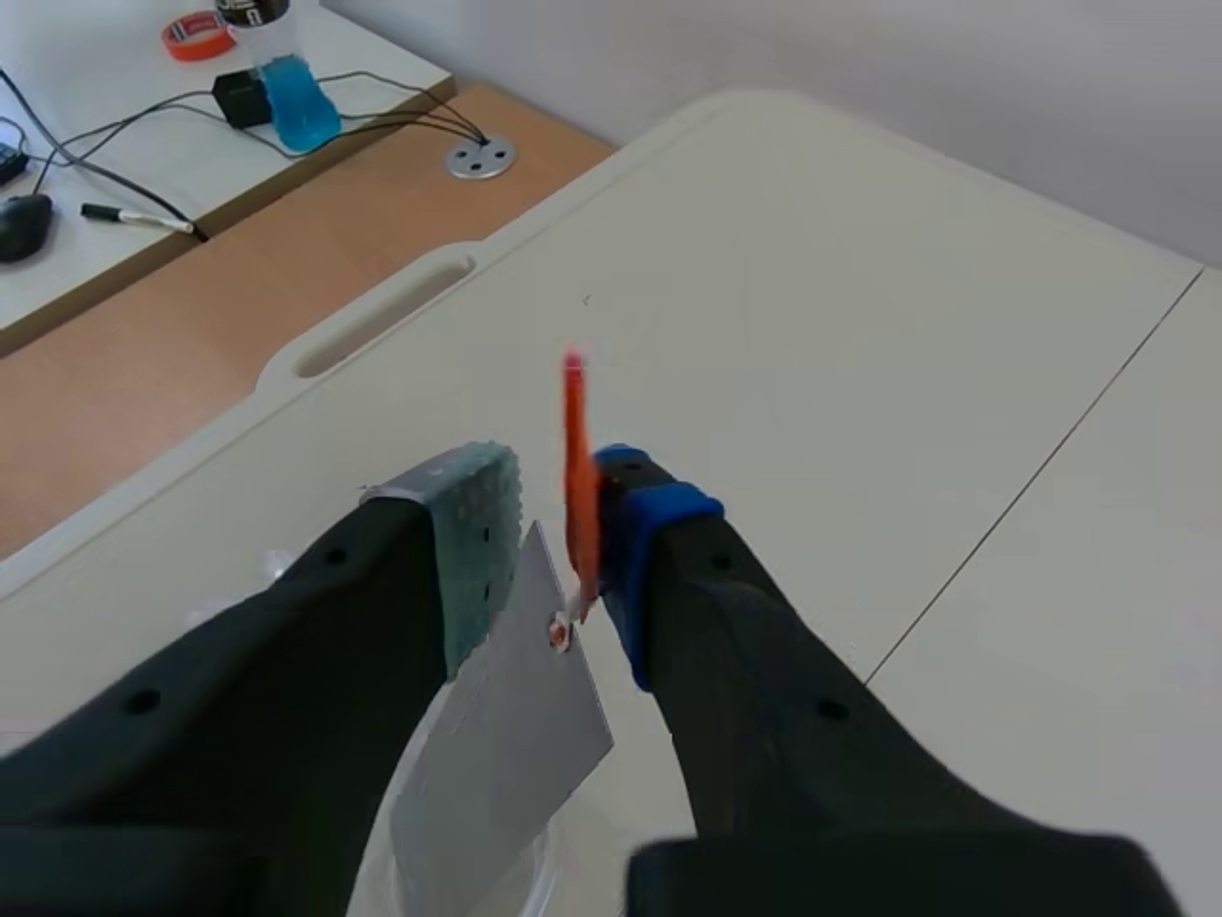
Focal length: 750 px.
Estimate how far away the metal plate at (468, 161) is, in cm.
79.1
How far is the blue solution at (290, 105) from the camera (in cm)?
79.2
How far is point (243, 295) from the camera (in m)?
0.704
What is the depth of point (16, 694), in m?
0.263
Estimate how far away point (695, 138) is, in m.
0.415
